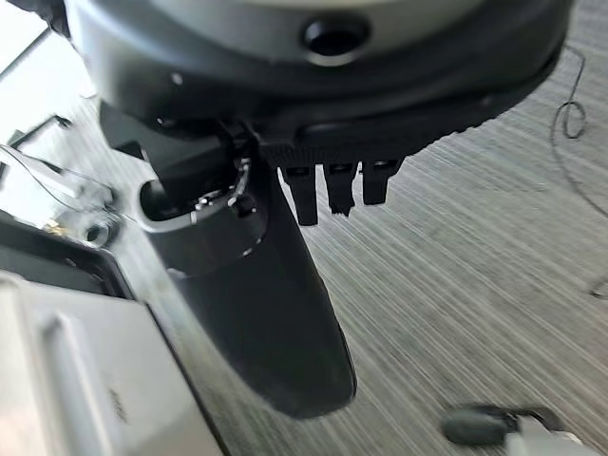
Seen from the camera, pixel (x=470, y=250) lies at a depth of 632 millimeters.
Seen from the camera, pixel (x=515, y=259) lies at a depth of 599 millimeters.
Seen from the camera, pixel (x=311, y=301) lies at a depth of 71 millimeters.
Seen from the camera, pixel (x=478, y=344) lies at a depth of 565 millimeters.
Seen from the camera, pixel (x=511, y=438) lies at a depth of 497 millimeters.
Seen from the camera, pixel (x=569, y=61) lies at a depth of 724 millimeters.
Measured from the camera, pixel (x=573, y=264) is 564 millimeters away.
Measured point to point, pixel (x=515, y=259) and pixel (x=478, y=344) are 194 millimeters apart.
